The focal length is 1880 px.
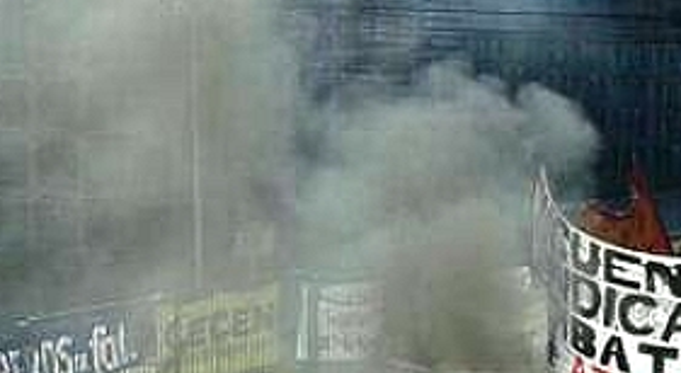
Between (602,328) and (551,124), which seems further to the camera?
(551,124)

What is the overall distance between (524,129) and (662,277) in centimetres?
2306

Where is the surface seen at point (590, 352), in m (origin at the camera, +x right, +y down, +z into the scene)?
(1.71, 1.13, 12.76)

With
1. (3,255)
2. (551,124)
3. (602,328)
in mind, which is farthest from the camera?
(551,124)

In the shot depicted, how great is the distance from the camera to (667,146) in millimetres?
43401

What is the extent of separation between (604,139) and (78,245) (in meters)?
15.2

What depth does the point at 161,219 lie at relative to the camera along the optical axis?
99.7 ft

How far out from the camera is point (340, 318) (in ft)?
55.7

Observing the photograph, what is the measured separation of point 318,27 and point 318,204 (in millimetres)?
6623

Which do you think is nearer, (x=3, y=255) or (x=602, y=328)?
(x=602, y=328)

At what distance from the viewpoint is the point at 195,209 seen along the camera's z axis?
2682cm

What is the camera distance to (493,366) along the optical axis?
636 inches

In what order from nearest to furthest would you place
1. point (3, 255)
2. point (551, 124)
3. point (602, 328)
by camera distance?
point (602, 328)
point (3, 255)
point (551, 124)

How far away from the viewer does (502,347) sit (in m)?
16.5

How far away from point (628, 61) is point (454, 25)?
503 centimetres

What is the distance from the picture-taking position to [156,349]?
16815mm

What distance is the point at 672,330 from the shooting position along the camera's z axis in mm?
12451

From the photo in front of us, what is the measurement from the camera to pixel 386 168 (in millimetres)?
28842

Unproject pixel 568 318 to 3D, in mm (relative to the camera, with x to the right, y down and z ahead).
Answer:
(1592, 922, 13059)

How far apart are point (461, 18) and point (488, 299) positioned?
2280 centimetres

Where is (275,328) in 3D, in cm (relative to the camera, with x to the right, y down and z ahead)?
(-62, 134, 1782)

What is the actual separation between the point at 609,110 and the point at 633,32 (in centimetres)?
183
